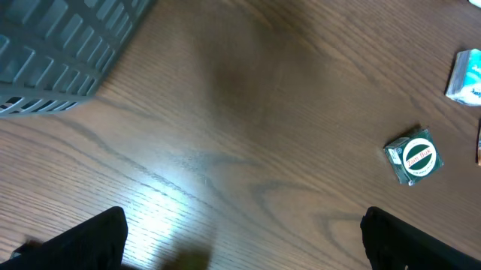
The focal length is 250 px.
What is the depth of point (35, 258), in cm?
6.1
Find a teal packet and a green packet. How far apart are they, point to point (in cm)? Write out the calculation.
Teal packet: pixel (463, 92), depth ~ 35.7 cm
Green packet: pixel (415, 158), depth ~ 35.2 cm
Offset across the image ~ 12.3 cm
Depth offset = 35.7 - 35.2 = 0.5 cm
Distance = sqrt(offset across the image**2 + depth offset**2) = sqrt(12.3**2 + 0.5**2) = 12.3 cm
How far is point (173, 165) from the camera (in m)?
0.32
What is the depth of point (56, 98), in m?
0.22
